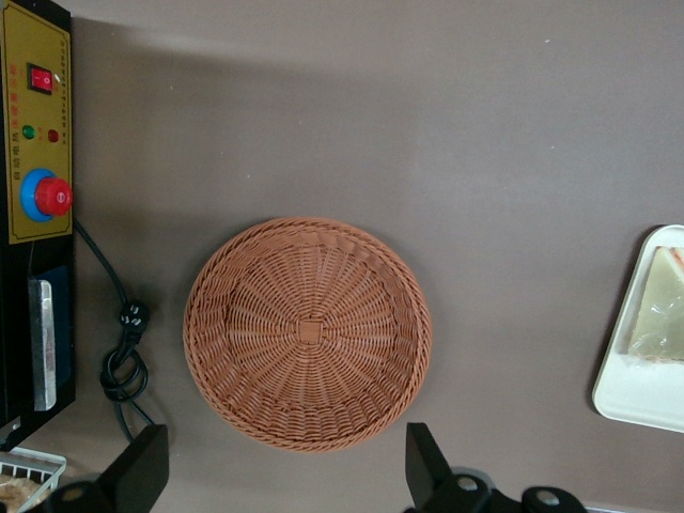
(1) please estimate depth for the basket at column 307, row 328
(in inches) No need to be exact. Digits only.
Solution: 21
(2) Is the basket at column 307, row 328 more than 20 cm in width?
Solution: Yes
